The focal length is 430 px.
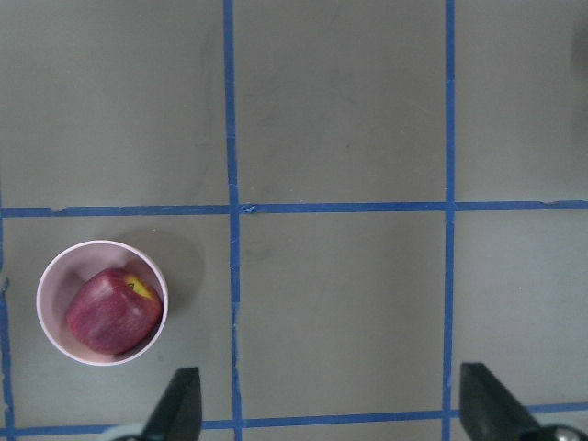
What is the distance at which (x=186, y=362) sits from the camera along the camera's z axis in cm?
45.5

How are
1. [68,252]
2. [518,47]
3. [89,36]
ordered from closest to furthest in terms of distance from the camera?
[68,252] → [89,36] → [518,47]

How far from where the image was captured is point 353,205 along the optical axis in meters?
0.454

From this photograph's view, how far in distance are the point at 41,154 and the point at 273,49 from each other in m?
0.259

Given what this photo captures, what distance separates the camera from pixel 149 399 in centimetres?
45.5

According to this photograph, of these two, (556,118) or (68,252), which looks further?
(556,118)

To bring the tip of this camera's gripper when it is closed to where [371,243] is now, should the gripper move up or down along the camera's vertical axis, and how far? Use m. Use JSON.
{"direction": "up", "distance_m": 0.034}

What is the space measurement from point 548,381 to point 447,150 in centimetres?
28.9

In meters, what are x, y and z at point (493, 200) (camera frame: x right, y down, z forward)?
(0.217, -0.023, 0.465)

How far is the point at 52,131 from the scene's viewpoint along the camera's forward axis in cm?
43.0

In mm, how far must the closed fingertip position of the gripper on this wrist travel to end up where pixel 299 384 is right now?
326

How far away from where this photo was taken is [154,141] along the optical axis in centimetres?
43.7

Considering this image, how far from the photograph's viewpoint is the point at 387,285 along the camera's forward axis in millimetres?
462

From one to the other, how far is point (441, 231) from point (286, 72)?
9.31 inches

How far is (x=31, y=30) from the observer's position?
0.422 metres

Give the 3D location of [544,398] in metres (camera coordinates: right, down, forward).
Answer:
(0.284, 0.201, 0.484)

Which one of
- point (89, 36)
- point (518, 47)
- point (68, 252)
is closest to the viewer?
point (68, 252)

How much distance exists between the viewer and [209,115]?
438mm

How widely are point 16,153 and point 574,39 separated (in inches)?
23.61

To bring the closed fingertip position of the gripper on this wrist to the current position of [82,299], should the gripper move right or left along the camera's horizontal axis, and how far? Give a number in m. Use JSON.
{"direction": "left", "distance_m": 0.201}

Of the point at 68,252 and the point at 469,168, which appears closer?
the point at 68,252

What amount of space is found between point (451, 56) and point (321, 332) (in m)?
0.325

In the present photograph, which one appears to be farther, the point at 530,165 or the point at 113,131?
the point at 530,165

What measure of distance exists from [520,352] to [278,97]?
38.8cm

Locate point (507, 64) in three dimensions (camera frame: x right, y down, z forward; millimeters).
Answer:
(228, -169, 456)

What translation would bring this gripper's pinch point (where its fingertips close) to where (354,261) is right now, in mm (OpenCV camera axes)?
(51, -16, 298)

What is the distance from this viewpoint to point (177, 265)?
447 mm
